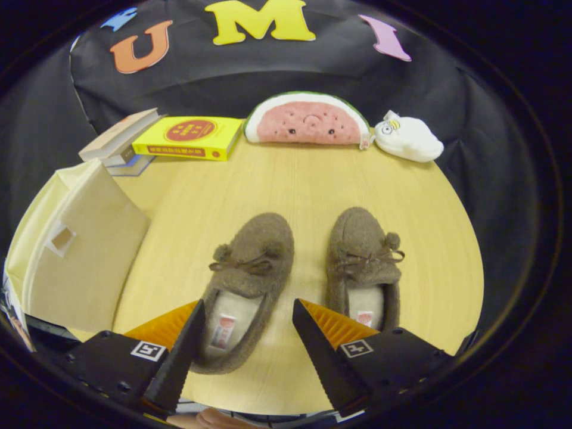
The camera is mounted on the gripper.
(1) depth from camera for the spot at <302, 180>
Solution: 0.366 meters
(2) how much deeper in the frame is the yellow book at pixel <188, 137> than the spot at <124, 275>
Solution: 0.180 meters
(3) I want to know how far the pale wooden table at pixel <295, 179> is from the camera.
Solution: 0.368 meters
(4) The spot at <348, 286> — depth?
Solution: 0.187 meters
(5) From the camera's point of view, is the spot at <231, 266> or the spot at <322, 218> farther away?
Solution: the spot at <322, 218>
(6) the camera and the spot at <160, 217> more than 0.22 meters apart? Reply YES or NO.
Solution: YES
(7) What depth does the camera see the spot at <208, 129> at?
Solution: 0.406 meters
(8) So how far is the pale wooden table at pixel <295, 179> from the yellow book at pixel <188, 137>?
Solution: 0.277 meters
